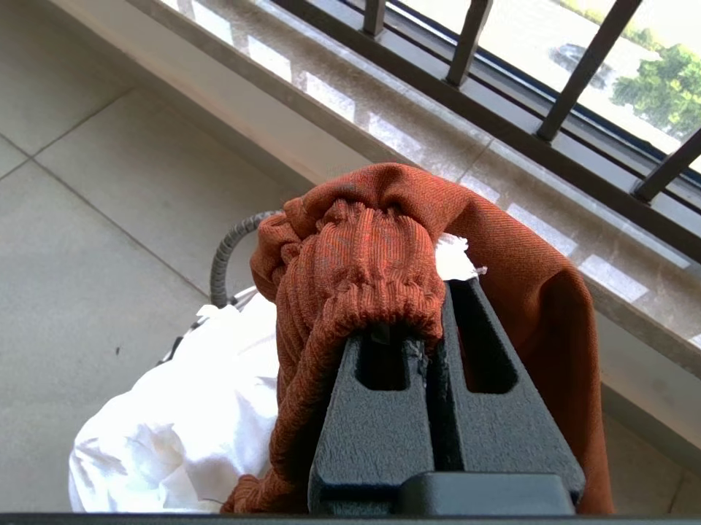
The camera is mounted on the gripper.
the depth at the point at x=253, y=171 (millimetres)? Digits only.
892

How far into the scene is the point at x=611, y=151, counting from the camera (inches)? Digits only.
21.2

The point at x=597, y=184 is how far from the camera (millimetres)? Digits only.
525

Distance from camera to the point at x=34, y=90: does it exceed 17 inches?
Yep.

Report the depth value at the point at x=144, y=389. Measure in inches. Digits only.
14.8

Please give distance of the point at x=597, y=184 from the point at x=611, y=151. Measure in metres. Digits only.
0.050

